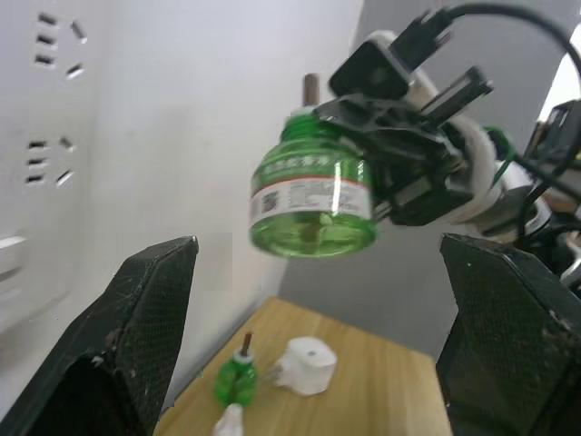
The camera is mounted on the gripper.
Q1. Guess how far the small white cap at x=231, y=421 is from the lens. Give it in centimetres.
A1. It's roughly 26.4 centimetres from the lens.

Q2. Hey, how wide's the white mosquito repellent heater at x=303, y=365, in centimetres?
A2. Around 5.6 centimetres across.

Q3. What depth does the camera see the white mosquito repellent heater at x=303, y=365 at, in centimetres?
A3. Approximately 36.0 centimetres.

